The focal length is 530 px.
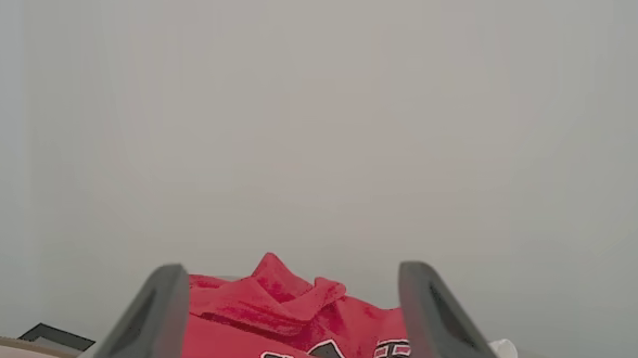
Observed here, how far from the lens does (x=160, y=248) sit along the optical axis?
2.754 ft

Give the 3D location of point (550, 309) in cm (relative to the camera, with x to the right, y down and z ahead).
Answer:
(30.5, 17.3, 69.3)

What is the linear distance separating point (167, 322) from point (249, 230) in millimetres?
704

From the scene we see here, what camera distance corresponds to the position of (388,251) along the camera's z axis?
0.733 metres

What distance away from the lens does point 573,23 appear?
0.609 m

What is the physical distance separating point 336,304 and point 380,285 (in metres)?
0.218

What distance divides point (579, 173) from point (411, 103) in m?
0.217

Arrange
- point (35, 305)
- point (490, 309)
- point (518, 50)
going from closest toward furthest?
point (518, 50) < point (490, 309) < point (35, 305)

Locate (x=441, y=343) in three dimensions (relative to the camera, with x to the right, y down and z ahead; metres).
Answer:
(0.019, 0.026, 0.082)

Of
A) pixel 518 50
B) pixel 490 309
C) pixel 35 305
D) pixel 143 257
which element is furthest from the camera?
pixel 35 305

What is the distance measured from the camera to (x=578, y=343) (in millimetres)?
695

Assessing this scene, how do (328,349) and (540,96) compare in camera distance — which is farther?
(540,96)

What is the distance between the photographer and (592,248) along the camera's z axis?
2.168ft

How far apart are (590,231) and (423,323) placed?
0.652 metres

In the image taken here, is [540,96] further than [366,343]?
Yes

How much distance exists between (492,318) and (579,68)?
0.334 meters

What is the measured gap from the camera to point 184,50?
0.742 m

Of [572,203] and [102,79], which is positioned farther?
[102,79]

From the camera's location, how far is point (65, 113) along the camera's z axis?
82.4 centimetres

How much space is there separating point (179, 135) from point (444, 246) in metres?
0.407

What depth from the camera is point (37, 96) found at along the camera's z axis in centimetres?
83.1

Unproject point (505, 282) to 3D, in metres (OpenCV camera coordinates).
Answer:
(0.246, 0.139, 0.701)

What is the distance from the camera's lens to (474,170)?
0.676 meters
